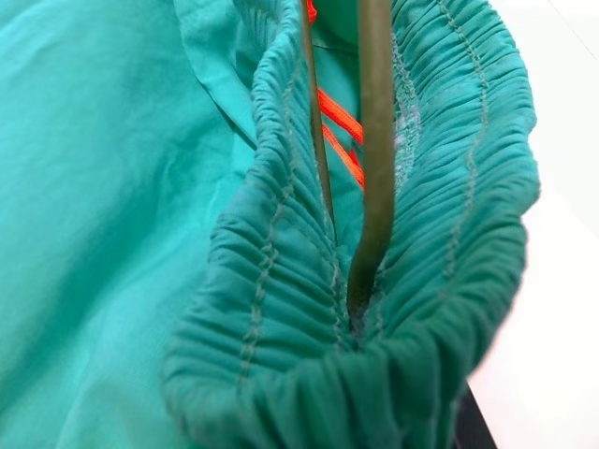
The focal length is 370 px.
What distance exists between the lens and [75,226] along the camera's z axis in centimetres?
12.1

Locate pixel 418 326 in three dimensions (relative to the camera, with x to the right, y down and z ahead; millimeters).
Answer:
(23, 19, 68)

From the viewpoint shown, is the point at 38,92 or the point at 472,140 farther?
the point at 38,92

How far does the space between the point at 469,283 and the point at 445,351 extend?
0.016 m

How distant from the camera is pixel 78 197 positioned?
0.400 feet

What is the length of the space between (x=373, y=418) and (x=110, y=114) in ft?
0.420

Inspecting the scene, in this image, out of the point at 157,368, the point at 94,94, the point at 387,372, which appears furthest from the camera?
the point at 94,94

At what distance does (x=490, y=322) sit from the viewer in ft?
0.260

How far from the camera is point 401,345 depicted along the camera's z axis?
0.063 meters

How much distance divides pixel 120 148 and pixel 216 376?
0.302ft

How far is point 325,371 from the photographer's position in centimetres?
6.0

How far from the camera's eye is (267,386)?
65 millimetres

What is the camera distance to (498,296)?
0.079m

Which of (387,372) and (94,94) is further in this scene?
(94,94)

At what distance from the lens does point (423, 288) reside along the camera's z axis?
0.257 ft

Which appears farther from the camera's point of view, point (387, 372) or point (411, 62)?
point (411, 62)

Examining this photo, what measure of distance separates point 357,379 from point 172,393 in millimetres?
35

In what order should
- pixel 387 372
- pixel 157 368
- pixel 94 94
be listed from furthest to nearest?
pixel 94 94 → pixel 157 368 → pixel 387 372

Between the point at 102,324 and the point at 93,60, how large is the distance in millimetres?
97

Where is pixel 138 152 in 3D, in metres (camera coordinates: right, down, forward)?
(-0.056, -0.025, 0.130)

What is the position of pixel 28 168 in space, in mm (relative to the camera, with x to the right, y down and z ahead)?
(-89, -19, 121)

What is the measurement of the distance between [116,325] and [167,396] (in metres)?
0.050

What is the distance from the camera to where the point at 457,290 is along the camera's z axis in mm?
76
